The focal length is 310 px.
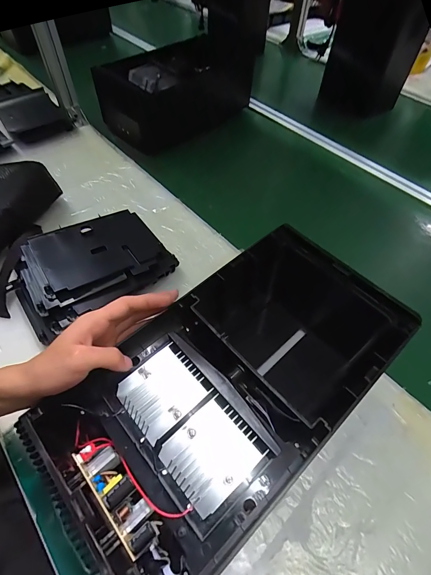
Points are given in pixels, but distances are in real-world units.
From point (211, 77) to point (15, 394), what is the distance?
80.8 centimetres

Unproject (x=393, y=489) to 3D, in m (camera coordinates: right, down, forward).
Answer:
(0.201, 0.227, 0.349)

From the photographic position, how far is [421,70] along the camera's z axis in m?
1.06

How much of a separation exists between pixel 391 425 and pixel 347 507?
0.11m

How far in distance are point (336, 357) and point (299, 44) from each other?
1222mm

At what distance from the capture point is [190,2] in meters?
1.47

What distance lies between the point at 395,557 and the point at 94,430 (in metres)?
0.34

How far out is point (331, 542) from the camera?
324 mm

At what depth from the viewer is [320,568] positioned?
0.31 m

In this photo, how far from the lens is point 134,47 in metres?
0.82

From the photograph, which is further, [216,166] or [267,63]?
[267,63]

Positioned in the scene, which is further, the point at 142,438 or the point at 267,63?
the point at 267,63

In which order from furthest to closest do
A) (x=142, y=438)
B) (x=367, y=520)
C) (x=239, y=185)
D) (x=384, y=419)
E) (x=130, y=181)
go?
(x=239, y=185) → (x=130, y=181) → (x=384, y=419) → (x=367, y=520) → (x=142, y=438)

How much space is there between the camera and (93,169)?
66.7cm

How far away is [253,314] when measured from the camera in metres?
0.47

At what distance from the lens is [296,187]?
1.15 metres

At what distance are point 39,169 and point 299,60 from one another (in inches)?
40.43

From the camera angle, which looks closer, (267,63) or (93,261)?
(93,261)

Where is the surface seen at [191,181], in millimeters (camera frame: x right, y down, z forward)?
(-70, -307, 894)

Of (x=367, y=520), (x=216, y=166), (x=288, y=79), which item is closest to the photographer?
(x=367, y=520)

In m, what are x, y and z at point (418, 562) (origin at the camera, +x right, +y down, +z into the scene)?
(0.208, 0.281, 0.316)

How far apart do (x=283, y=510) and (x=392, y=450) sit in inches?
5.91

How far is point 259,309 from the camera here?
0.46 m
